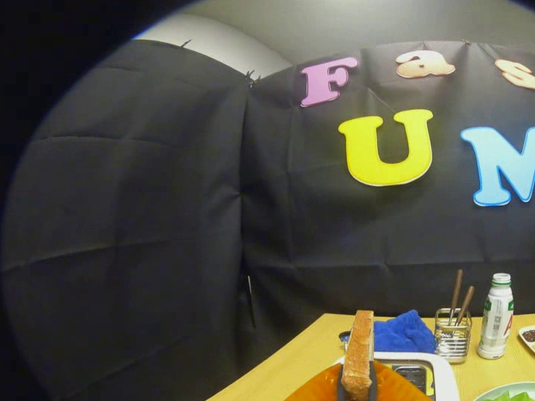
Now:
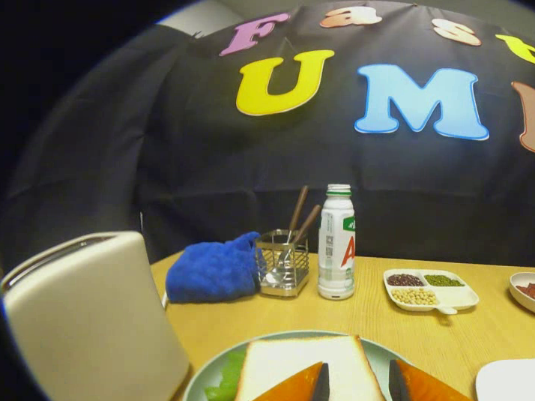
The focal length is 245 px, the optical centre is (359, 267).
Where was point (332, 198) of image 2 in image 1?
[498, 287]
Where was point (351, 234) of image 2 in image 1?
[511, 313]
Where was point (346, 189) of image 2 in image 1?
[507, 279]
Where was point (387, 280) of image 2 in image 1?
[523, 337]
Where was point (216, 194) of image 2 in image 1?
[345, 264]
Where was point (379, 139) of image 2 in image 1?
[495, 211]
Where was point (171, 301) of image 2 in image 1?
hidden
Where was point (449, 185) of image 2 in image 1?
out of view
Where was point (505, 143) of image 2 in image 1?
out of view
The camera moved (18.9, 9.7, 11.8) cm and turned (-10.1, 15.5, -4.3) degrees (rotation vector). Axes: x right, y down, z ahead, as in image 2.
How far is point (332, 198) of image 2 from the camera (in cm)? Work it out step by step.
Match in image 1: (498, 287)
Lens distortion: too large to triangulate
Depth by eye ≈ 36.5 cm
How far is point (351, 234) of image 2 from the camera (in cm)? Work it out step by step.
Match in image 1: (511, 313)
Lens distortion: too large to triangulate
Depth by eye ≈ 38.0 cm
